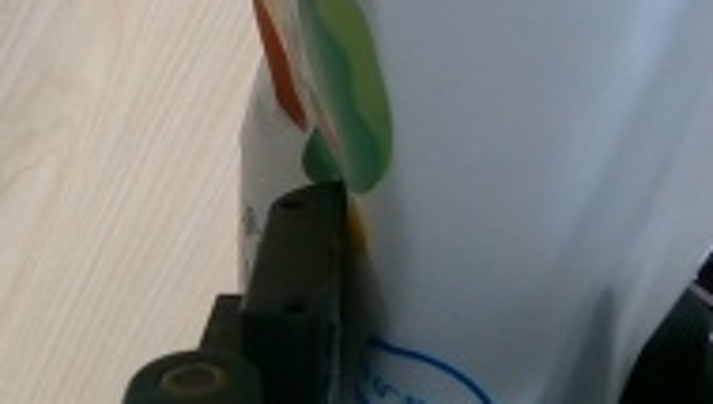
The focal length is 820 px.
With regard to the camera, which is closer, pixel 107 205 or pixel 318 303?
pixel 318 303

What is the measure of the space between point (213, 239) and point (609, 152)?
35.7 centimetres

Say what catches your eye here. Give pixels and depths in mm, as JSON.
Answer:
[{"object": "bag", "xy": [548, 32], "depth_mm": 66}]

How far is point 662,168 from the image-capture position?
7.0cm

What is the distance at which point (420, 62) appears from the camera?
0.074m

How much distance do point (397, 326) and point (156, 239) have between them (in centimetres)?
29.3

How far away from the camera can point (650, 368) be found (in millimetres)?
81

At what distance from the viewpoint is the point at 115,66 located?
0.899ft

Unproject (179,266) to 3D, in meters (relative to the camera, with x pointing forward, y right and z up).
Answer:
(0.400, -0.086, -0.031)

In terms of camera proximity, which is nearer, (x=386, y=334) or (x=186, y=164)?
(x=386, y=334)

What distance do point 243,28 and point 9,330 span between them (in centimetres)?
14.7

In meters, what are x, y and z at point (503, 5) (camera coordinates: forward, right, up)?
(0.067, 0.012, 0.016)

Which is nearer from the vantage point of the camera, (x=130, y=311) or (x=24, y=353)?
(x=24, y=353)

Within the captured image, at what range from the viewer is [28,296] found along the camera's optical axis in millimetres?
312

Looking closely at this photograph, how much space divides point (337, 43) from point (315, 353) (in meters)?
0.030

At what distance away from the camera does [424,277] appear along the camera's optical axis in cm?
8.4

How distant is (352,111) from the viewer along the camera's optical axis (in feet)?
0.269

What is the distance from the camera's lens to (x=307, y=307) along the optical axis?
0.078 meters
